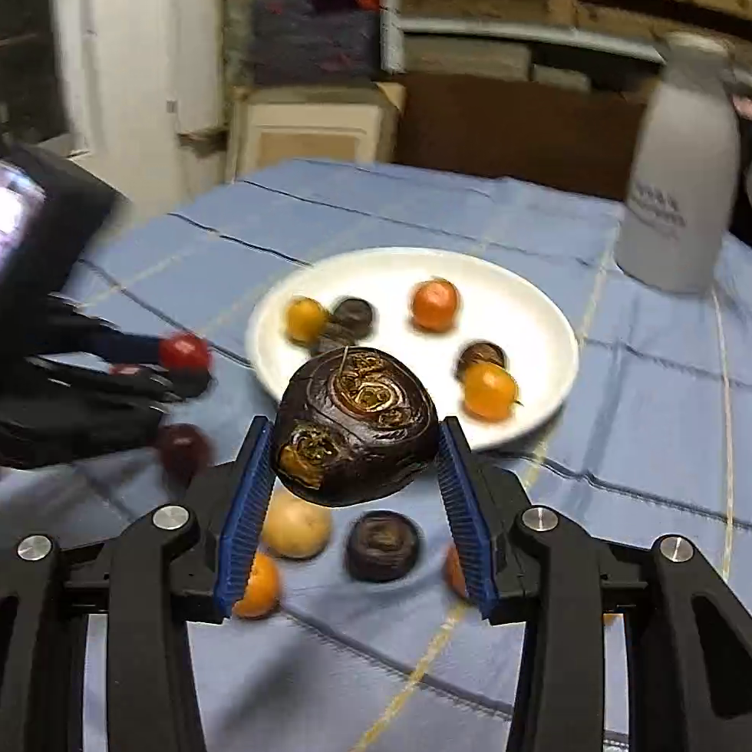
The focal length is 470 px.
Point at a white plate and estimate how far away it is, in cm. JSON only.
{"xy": [506, 311], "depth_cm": 41.7}
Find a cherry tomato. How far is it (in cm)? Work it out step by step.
Location: (489, 390)
Edge pixels: (479, 418), (497, 365)
Size in pixels = sqrt((497 - 479)^2 + (418 - 365)^2) = 56 px
Actual size: about 3.8 cm
Depth = focal length * actual size / size in pixels = 470 * 3.8 / 56 = 31.9 cm
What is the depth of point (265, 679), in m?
0.17
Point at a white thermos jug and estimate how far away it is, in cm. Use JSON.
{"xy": [684, 169], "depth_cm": 40.6}
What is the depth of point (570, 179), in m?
1.20
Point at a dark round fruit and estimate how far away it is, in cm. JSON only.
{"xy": [382, 543], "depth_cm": 22.3}
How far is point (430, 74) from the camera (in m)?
1.28
